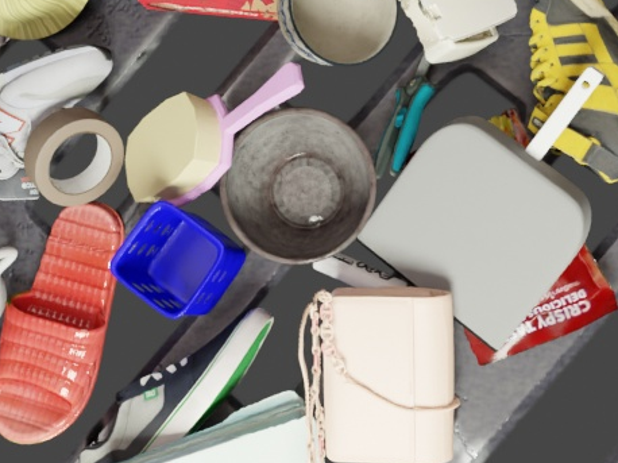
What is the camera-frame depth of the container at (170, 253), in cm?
116.2
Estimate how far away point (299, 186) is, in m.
1.14
